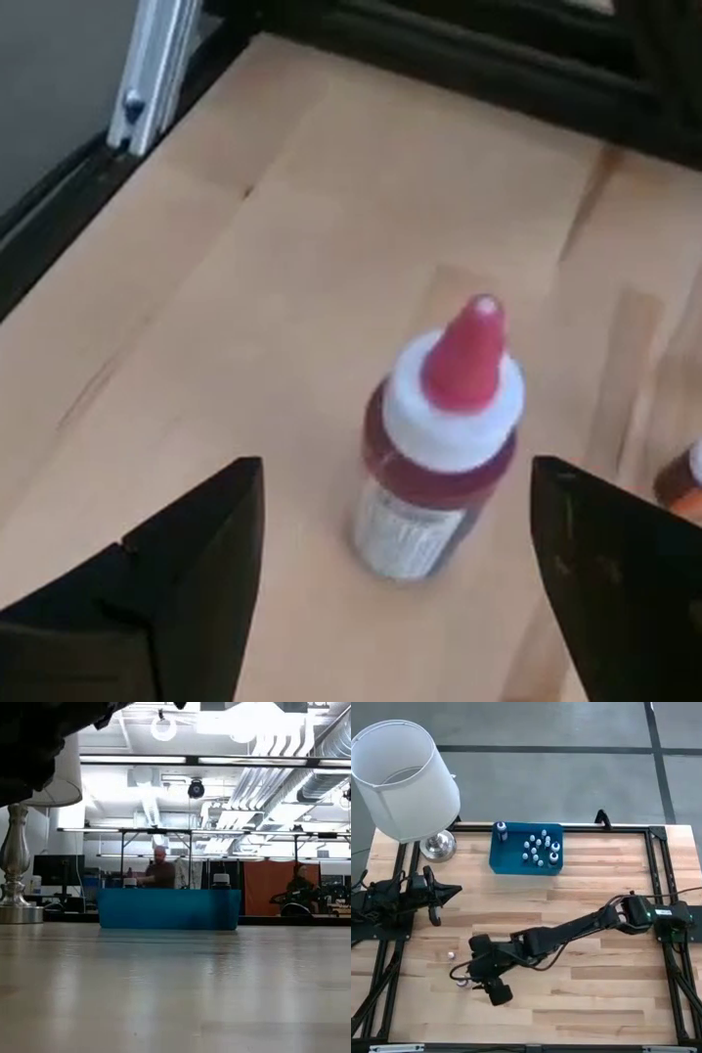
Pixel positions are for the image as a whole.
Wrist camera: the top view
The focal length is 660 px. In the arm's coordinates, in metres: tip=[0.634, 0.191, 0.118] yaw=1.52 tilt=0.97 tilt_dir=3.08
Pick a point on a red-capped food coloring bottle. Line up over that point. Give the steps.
Red-capped food coloring bottle: at (437, 459)
Where the gripper would land: (366, 641)
Error right in the picture ≈ 0.009 m
Error up in the picture ≈ 0.014 m
Picture right, in the arm's axes = (cos(yaw), sin(yaw)) = (cos(1.52), sin(1.52)) = (0.051, 0.999)
Picture up, in the arm's axes = (-sin(yaw), cos(yaw)) = (-0.999, 0.051)
Move = error right · picture right + error up · picture up = 0.009 · (0.051, 0.999) + 0.014 · (-0.999, 0.051) = (-0.014, 0.010) m
New position = tip + move = (0.634, 0.191) + (-0.014, 0.010) = (0.620, 0.201) m
Length of the move = √((-0.014)² + 0.010²) = 0.017 m
Lined up already (within 0.02 m)? 0.017 < 0.02, so yes
